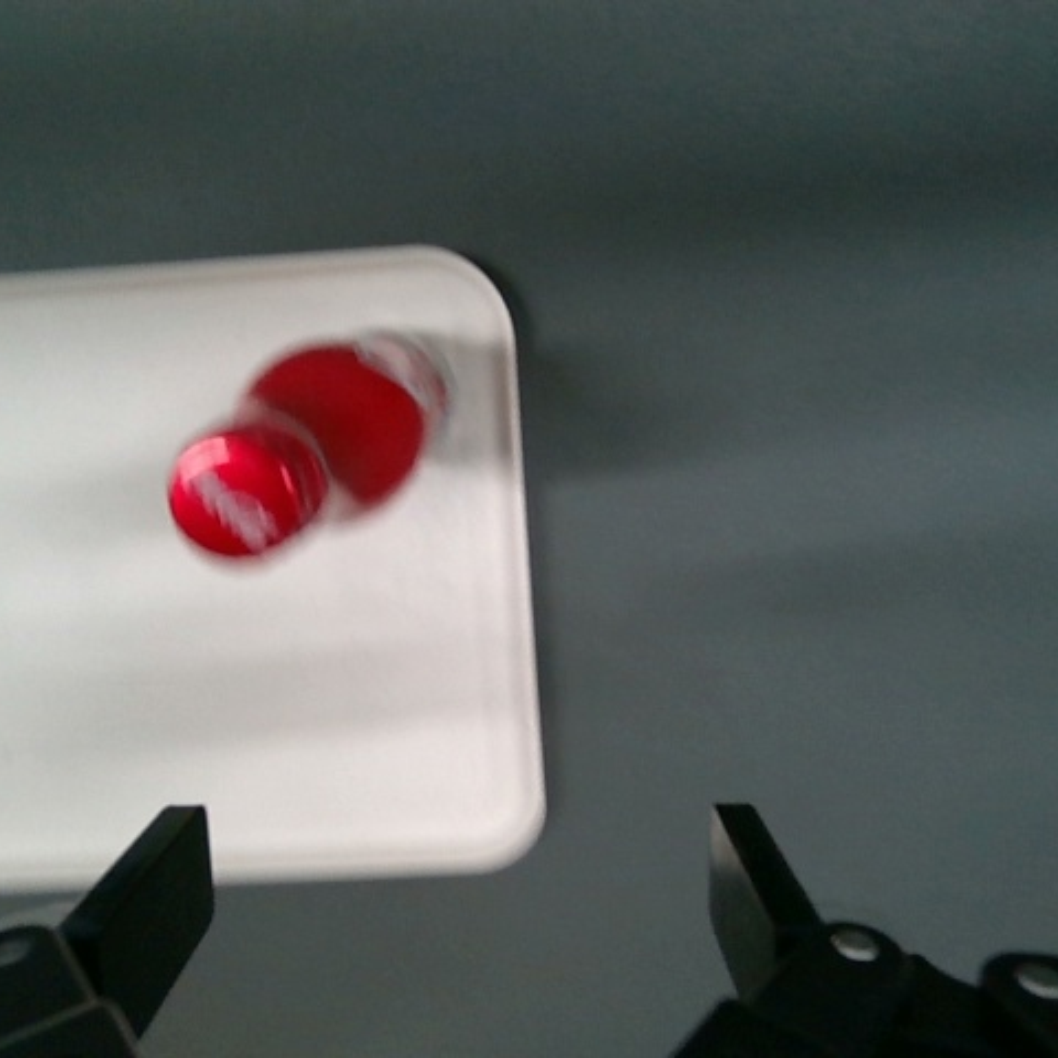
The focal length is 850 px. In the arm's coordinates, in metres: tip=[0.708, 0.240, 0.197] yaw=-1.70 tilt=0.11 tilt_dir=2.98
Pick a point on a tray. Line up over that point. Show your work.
Tray: pixel (31, 704)
Where the gripper would land: (484, 543)
Offset right in the picture ≈ -0.201 m
Offset up in the picture ≈ -0.072 m
Picture right, in the arm's axes = (cos(yaw), sin(yaw)) = (cos(-1.70), sin(-1.70)) = (-0.129, -0.992)
Picture up, in the arm's axes = (-sin(yaw), cos(yaw)) = (0.992, -0.129)
Move = offset right · picture right + offset up · picture up = -0.201 · (-0.129, -0.992) + (-0.072) · (0.992, -0.129) = (-0.045, 0.209) m
Goal = tip + move = (0.708, 0.240) + (-0.045, 0.209) = (0.663, 0.449) m
Distance to move = √((-0.045)² + 0.209²) = 0.214 m
Lined up before the move (within 0.02 m)? 0.214 ≥ 0.02, so no
